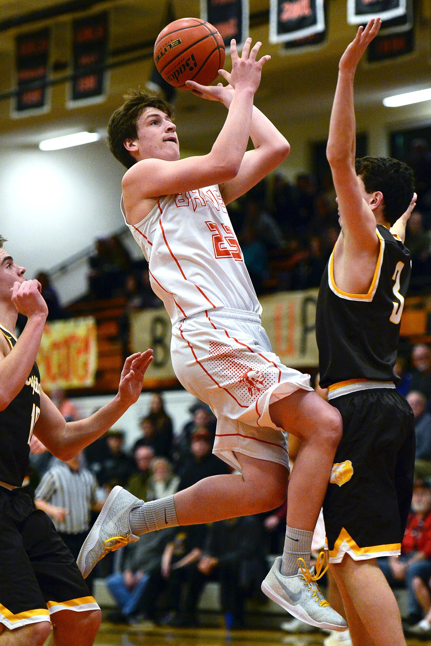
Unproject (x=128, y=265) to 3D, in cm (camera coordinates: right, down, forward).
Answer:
(-165, -109, 3022)

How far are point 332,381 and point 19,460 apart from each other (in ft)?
4.44

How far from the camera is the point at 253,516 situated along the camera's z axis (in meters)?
17.0

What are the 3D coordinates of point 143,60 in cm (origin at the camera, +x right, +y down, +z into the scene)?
(-116, -420, 2556)

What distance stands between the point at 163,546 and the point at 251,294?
449 inches

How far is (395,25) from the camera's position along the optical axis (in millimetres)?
16328

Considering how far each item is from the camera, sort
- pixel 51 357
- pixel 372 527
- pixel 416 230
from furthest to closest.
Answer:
pixel 51 357, pixel 416 230, pixel 372 527

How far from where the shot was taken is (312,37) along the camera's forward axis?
59.6ft

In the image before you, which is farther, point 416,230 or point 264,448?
point 416,230

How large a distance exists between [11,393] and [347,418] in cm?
134

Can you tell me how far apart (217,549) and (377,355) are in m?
10.8

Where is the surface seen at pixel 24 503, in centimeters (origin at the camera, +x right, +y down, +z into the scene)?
(-80, 76, 672)

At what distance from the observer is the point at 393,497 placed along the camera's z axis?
21.1ft

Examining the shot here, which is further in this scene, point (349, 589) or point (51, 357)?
point (51, 357)

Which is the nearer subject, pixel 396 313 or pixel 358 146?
pixel 396 313

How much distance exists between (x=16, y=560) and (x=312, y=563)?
3.10m

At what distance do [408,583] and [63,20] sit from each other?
1320 cm

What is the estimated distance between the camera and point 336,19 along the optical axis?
22.5m

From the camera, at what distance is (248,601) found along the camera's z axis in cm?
1767

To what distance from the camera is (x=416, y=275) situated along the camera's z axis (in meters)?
21.3

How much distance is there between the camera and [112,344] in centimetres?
2611

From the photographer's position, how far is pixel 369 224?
6.43 m

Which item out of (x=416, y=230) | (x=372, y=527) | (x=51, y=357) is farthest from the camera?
(x=51, y=357)
